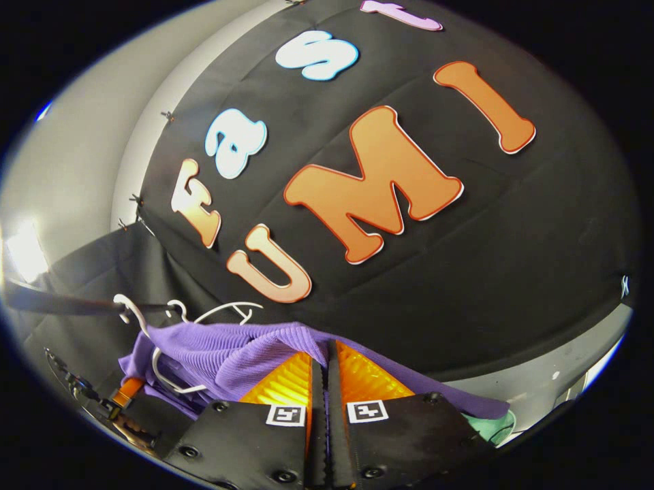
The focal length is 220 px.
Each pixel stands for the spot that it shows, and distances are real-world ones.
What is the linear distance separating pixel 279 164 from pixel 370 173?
0.247 meters

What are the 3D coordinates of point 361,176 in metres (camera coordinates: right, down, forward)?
(0.083, -0.184, 0.490)

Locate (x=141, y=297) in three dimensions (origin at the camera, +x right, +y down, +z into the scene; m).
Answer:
(-0.841, 0.265, 0.694)

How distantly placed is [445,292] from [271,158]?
666 mm

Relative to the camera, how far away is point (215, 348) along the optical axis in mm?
156

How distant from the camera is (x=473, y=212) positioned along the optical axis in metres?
0.443

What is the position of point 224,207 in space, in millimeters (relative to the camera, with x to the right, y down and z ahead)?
(-344, -144, 669)

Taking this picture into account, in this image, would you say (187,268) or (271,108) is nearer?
(271,108)

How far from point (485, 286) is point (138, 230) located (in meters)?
1.549

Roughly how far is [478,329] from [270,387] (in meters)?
0.830

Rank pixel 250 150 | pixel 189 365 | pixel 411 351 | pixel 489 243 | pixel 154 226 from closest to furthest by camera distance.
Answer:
pixel 189 365
pixel 489 243
pixel 250 150
pixel 411 351
pixel 154 226

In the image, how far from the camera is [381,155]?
0.455 meters

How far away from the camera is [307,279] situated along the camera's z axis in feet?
2.220

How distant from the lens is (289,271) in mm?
683

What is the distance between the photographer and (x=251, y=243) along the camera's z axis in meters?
0.672

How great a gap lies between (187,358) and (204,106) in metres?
0.871

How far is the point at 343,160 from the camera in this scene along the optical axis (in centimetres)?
48.8

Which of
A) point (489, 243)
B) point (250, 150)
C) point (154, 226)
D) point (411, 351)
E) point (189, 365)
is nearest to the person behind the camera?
point (189, 365)

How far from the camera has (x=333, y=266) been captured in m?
0.627

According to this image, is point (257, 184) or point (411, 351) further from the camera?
point (411, 351)

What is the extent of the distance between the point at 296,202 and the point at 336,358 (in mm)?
507

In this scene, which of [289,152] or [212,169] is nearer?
[289,152]

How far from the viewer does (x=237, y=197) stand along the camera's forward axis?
24.99 inches
